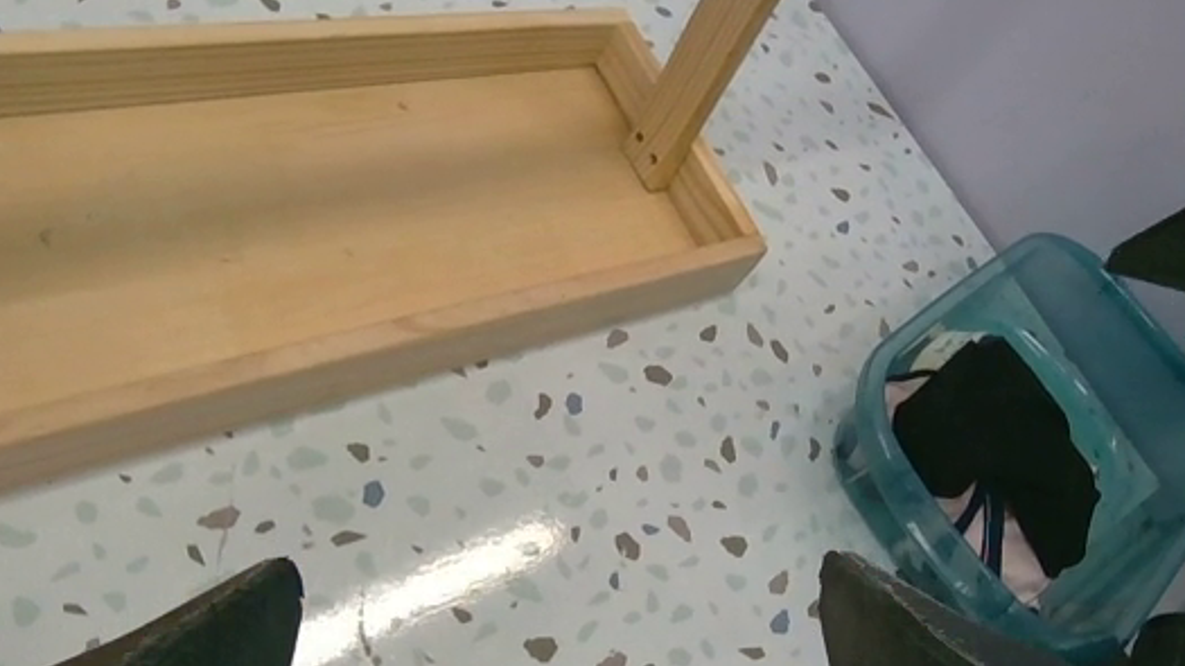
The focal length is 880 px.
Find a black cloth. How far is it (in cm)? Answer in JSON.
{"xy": [985, 425], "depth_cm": 60.1}
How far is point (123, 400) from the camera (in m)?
0.412
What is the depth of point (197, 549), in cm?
44.5
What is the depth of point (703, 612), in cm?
54.5
